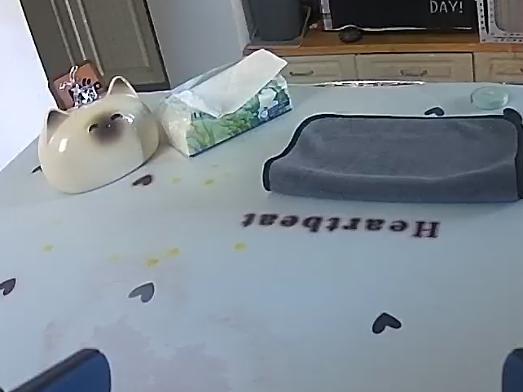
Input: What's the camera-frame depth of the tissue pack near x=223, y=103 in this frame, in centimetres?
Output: Roughly 81.6cm.
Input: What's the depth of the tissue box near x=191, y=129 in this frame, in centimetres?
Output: Roughly 79.4cm.
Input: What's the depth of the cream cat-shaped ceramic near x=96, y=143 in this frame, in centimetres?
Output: Roughly 76.6cm.
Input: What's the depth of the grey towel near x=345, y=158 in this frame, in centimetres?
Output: Roughly 73.1cm.
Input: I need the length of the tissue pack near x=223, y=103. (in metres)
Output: Somewhere around 0.180m.
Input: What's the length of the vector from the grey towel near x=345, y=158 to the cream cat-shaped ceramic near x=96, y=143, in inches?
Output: It's about 12.9in.
